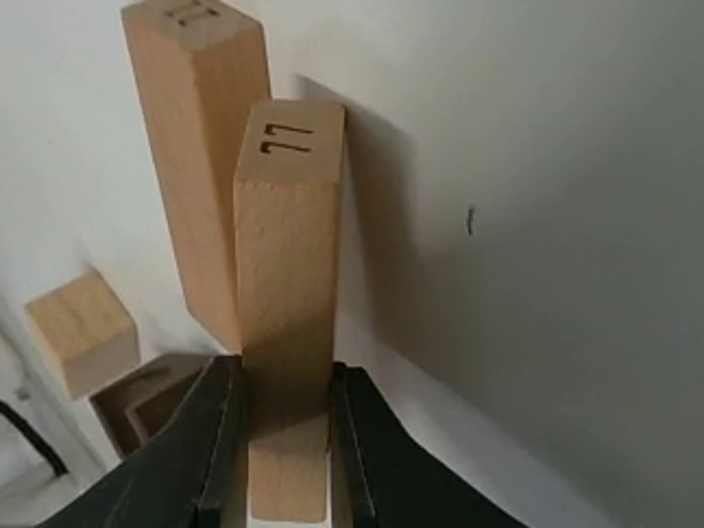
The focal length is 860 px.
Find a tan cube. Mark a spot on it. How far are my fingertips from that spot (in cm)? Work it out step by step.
Where the fingertips would meet: at (287, 380), depth ≈ 14.9 cm
Tan cube: at (86, 330), depth ≈ 30.2 cm
Ahead = object depth - fingertip depth = 30.2 - 14.9 = 15.3 cm
Right of the fingertips ≈ -7.4 cm
Down from the fingertips ≈ 0.5 cm
Total distance = sqrt(ahead^2 + right^2 + down^2) = sqrt(15.3^2 + (-7.4)^2 + 0.5^2) = 17.0 cm
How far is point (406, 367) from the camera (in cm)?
15.4
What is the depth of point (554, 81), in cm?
9.5
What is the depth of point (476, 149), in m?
0.112
